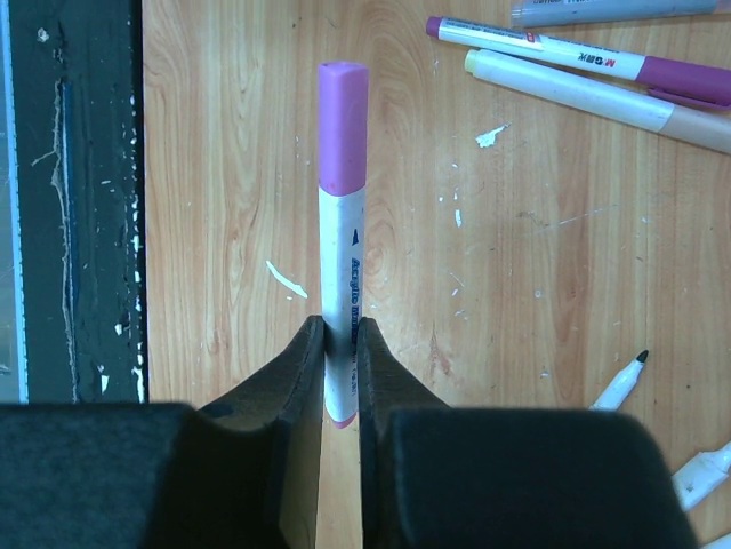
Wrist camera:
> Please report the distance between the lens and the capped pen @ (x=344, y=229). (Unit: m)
0.118
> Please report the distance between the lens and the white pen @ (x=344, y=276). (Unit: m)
0.126
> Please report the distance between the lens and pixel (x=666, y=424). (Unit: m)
0.200
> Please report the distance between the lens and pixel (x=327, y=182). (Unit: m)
0.112
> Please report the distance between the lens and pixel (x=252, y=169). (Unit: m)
0.270
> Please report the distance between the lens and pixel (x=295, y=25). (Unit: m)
0.256
